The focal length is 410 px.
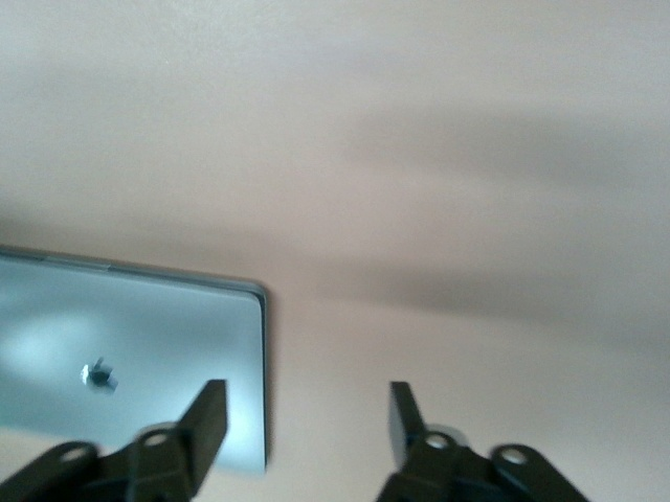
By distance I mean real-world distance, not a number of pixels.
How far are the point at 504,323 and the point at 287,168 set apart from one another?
0.193m

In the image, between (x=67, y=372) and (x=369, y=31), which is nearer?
(x=369, y=31)

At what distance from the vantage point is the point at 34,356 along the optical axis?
0.367 m

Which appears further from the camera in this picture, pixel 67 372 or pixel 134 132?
pixel 67 372

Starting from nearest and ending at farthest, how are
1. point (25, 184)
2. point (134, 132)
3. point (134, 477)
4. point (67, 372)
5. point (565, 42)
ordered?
point (134, 477) → point (565, 42) → point (134, 132) → point (25, 184) → point (67, 372)

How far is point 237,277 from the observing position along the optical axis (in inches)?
12.31

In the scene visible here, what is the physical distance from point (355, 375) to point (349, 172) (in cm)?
17.1

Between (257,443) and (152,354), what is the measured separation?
0.128m

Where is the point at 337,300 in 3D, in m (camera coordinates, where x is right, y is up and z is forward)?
(0.000, -0.037, 0.310)

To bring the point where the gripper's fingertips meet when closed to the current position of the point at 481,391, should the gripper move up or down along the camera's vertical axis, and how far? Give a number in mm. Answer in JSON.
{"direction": "down", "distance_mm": 53}

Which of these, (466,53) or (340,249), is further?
(340,249)

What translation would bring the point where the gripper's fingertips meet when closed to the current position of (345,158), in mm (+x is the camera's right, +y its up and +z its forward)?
(16, 121, 101)

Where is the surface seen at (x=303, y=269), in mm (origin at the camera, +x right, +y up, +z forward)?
(-26, -12, 303)

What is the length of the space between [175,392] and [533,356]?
304 mm

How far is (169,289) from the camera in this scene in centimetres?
31.7

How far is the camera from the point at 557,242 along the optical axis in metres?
0.269

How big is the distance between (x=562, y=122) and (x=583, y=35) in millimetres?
46

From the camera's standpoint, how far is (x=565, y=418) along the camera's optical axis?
32.7cm

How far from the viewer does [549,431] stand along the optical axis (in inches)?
13.18

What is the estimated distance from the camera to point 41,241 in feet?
1.066

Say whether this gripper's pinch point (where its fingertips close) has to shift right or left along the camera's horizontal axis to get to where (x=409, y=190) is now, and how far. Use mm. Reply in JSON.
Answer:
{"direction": "right", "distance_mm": 59}

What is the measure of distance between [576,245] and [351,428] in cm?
23.9

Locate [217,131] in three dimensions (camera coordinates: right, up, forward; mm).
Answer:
(-80, 81, 269)

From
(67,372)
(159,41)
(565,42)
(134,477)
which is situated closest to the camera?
(134,477)

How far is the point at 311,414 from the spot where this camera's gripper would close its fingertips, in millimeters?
216

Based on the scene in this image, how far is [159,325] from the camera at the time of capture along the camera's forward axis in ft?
1.091

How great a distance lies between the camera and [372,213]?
10.96 inches
